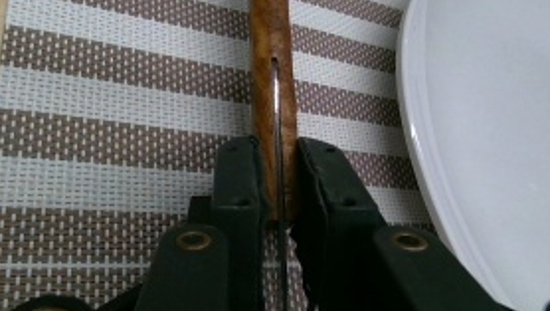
What's nearer the camera in this picture, the white plate at 535,133 or the wooden-handled knife at 270,66?
Options: the wooden-handled knife | the white plate
Answer:
the wooden-handled knife
What's nearer the camera in this picture, the striped placemat at 119,86 or pixel 517,36?
Options: pixel 517,36 | the striped placemat at 119,86
Answer:
the striped placemat at 119,86
What's nearer the camera in this picture, pixel 495,125 or pixel 260,78?
Options: pixel 495,125 | pixel 260,78
Answer:
pixel 260,78
What's nearer the camera in this picture, pixel 450,201 or pixel 549,230?
Options: pixel 549,230 | pixel 450,201
Answer:
pixel 450,201
